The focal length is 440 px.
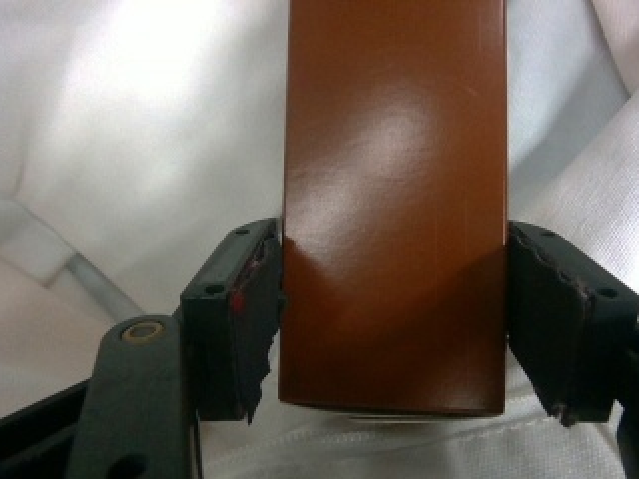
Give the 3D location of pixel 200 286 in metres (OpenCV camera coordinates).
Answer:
(-0.020, 0.008, 0.076)

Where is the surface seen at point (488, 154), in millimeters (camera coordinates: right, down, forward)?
(34, -17, 85)

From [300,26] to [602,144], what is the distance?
9.9cm

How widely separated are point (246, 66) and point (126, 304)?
100 mm

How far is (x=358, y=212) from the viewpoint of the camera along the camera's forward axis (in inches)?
3.48

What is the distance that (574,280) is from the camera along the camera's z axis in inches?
2.80

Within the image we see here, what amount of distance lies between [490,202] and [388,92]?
3.0cm

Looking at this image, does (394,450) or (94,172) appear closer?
(394,450)

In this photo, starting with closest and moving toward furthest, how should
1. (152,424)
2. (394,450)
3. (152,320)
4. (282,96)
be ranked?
(152,424), (152,320), (394,450), (282,96)

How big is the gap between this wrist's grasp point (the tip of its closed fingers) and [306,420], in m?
0.059

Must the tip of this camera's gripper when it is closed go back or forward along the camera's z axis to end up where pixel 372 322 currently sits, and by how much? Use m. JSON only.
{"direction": "back", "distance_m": 0.026}

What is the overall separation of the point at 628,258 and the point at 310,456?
11.1 cm

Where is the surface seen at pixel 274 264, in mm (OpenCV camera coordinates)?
(-9, 5, 90)

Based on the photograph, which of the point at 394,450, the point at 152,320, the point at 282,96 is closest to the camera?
the point at 152,320

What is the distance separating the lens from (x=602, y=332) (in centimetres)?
6.7

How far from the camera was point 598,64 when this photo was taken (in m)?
0.150

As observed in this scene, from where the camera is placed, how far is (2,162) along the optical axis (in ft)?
0.490

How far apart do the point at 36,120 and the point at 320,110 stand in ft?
0.385

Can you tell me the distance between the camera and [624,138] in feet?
0.399

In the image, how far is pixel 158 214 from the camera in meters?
0.167

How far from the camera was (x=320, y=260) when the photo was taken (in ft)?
0.293

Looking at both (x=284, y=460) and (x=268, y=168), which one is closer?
(x=284, y=460)

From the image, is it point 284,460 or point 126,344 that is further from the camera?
point 284,460

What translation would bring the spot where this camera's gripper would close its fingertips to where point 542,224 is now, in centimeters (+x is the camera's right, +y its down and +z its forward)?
(5.3, -1.2, 2.0)

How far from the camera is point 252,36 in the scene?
162 mm

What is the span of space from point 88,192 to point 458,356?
14.6 centimetres

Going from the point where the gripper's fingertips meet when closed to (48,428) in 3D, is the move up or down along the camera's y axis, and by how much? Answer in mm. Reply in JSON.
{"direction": "down", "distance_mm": 21}
